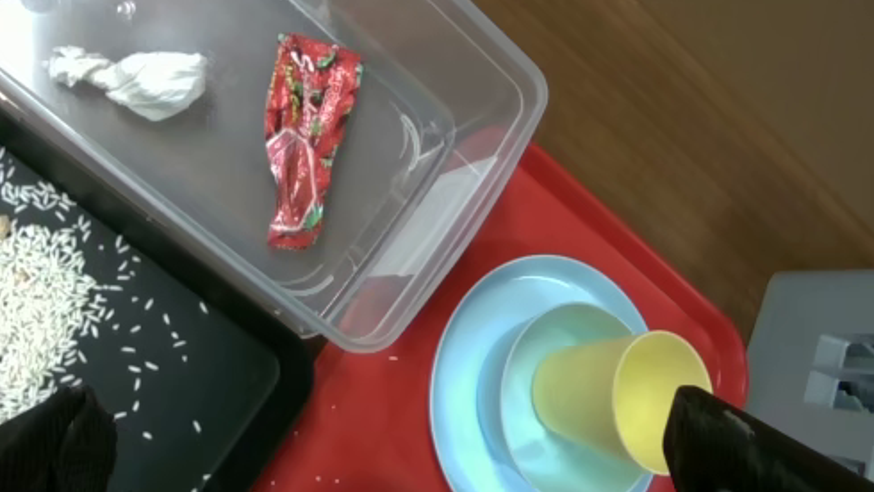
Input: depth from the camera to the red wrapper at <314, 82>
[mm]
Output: 358 millimetres
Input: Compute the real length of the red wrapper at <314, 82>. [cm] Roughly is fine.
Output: 13 centimetres
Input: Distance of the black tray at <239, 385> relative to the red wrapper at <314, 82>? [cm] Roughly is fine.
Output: 18 centimetres
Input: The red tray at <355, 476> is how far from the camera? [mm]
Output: 333 millimetres
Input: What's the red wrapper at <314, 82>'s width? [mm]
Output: 42 millimetres
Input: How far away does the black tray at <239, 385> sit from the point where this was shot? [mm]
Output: 319 millimetres
